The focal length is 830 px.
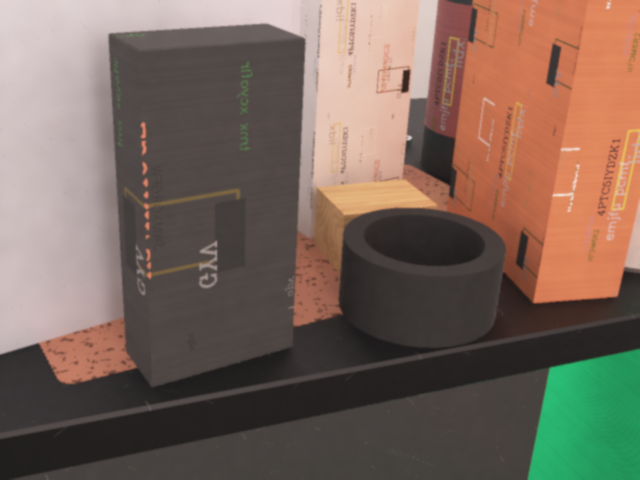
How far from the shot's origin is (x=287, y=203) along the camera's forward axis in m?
0.445

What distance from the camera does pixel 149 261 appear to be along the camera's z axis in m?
0.413

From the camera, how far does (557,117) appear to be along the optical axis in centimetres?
50.8

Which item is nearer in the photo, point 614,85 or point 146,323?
point 146,323

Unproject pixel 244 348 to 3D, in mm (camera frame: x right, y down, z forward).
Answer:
(-42, 61, 468)

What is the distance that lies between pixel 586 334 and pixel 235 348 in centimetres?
22.9

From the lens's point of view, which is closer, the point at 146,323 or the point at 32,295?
the point at 146,323

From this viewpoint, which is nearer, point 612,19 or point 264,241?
point 264,241

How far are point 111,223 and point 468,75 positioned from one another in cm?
30.1

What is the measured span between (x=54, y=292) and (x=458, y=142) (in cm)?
33.6

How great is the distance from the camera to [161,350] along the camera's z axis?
43.7 cm

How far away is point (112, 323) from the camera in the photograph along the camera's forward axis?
1.646 feet

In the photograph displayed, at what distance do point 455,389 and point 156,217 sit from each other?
1.363m

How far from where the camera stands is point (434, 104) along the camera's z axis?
749 mm

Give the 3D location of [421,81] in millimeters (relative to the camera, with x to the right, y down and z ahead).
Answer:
(437, -682, 3578)

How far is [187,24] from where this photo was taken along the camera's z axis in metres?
0.463

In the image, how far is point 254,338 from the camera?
1.538 feet
